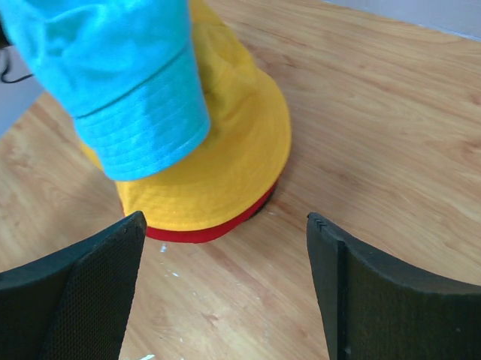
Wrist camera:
Query: If this photo were rotated 90 degrees counterclockwise, would the teal hat near (106, 49) be below or above the yellow hat near (195, 195)?
Result: below
Query: Would the teal hat near (106, 49) be cut away before the middle if you cropped the photo bit by bit from its left side?
Result: yes
Query: If a horizontal line sweeps down the photo from its top edge, which would it touch first, the yellow hat near (195, 195) or the teal hat near (106, 49)?
Result: the teal hat
